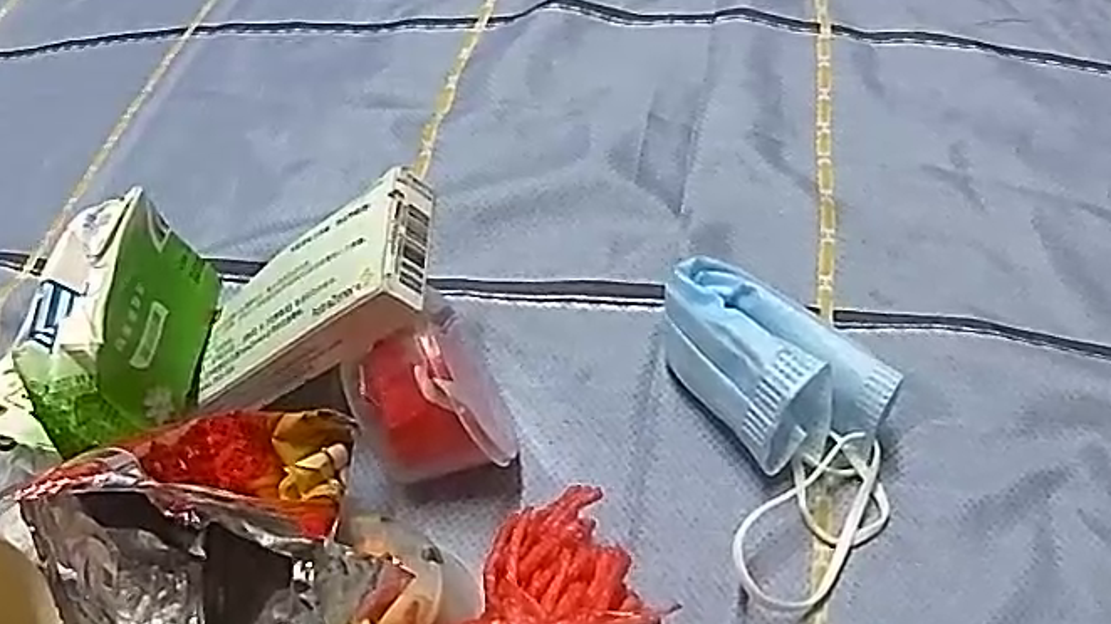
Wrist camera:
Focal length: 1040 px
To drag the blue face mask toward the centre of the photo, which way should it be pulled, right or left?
left
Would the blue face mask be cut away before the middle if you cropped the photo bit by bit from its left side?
no
